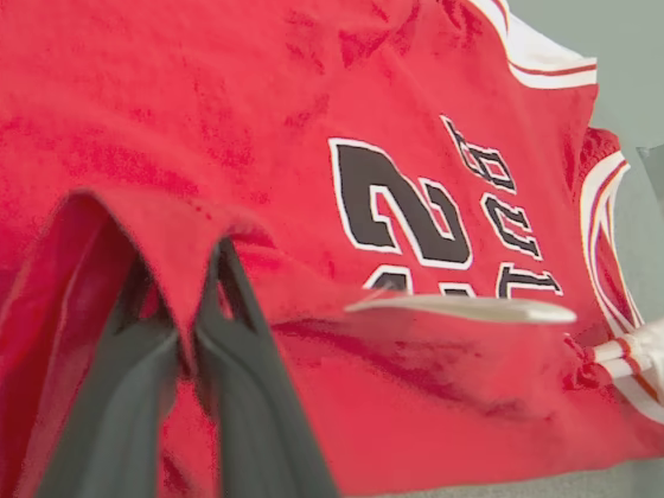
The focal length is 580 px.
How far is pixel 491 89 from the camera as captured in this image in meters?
0.341

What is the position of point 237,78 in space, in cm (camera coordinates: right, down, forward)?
(-3.0, -5.7, 18.8)

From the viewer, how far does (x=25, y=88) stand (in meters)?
0.127

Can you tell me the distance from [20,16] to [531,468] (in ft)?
0.850

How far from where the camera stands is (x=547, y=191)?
0.361 metres

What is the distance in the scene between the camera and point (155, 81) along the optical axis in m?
0.163

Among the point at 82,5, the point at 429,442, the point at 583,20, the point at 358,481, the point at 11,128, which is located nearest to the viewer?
the point at 11,128

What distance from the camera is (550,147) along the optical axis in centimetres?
38.6

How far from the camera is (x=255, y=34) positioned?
20.4 cm

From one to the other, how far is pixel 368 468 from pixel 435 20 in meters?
0.218

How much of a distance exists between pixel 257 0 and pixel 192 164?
0.280ft

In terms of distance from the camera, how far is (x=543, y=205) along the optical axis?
13.93 inches

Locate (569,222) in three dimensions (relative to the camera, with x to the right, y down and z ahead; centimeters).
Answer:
(13.0, -1.6, 37.5)

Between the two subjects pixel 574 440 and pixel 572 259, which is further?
pixel 572 259

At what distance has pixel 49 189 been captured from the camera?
126 millimetres

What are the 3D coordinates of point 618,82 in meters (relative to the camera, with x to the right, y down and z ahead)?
(0.439, -0.266, 1.046)

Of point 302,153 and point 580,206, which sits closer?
point 302,153

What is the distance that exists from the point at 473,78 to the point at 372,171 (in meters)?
0.128

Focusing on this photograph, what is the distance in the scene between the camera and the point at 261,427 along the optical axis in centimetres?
6.9

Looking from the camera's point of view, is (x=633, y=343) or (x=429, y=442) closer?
(x=429, y=442)

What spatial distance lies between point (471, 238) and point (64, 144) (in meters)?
0.189

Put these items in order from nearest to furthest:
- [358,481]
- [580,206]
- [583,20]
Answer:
1. [358,481]
2. [580,206]
3. [583,20]
